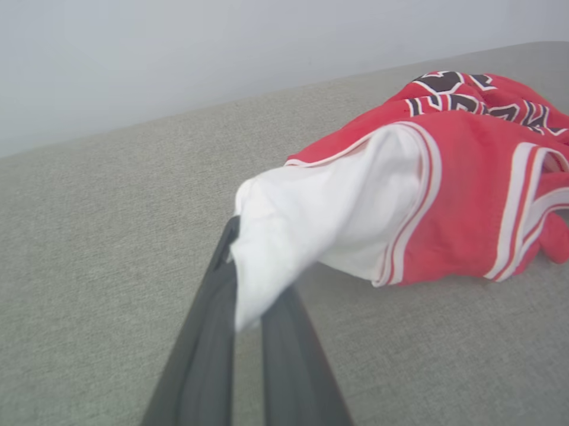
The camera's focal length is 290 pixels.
Q1. Is the spot at x=13, y=214 farther from the camera than the spot at x=349, y=39? Write 1 for yes and 0 for no.
A1. 0

Q2. Estimate the distance from the camera to the spot at x=31, y=389. A rough figure will do. Reply in plain English.
A2. Somewhere near 15cm.

Q3. what is distance between the spot at x=31, y=389 and the spot at x=13, y=214
A rough figure will do. Reply in plain English.
A3. The distance is about 16cm.

Q4. Looking at this photo, is the spot at x=57, y=147 or the spot at x=547, y=341 farther from where the picture was taken? Reply in plain English.
A4. Looks like the spot at x=57, y=147.

